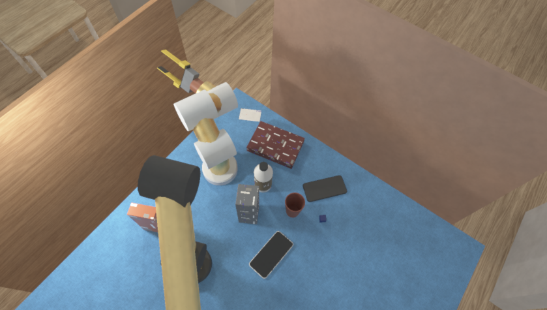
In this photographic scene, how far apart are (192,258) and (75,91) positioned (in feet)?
2.688

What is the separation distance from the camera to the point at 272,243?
3.980 ft

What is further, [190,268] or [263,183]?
[263,183]

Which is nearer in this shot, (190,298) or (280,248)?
(190,298)

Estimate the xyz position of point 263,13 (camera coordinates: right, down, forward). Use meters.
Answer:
(-0.080, -1.087, 2.706)

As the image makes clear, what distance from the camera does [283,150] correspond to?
4.426 feet

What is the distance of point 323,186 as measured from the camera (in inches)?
51.74

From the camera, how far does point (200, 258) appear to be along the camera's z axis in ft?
3.350

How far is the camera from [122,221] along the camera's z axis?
48.72 inches

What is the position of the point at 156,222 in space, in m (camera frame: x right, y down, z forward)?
(-0.367, 0.212, 1.102)

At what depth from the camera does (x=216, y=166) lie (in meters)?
1.226

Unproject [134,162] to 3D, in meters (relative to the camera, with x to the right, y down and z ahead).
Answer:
(-0.692, 0.039, 1.756)

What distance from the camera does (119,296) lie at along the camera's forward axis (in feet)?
3.698

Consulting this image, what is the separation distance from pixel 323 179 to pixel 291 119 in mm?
730

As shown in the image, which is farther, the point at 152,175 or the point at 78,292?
the point at 78,292

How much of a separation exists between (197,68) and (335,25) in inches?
54.15

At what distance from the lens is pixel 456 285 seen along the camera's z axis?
117.9cm

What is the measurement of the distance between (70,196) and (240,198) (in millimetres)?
868

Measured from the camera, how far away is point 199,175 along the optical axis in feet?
2.623

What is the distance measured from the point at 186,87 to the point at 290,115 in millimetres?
810

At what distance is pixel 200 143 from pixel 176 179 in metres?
0.427
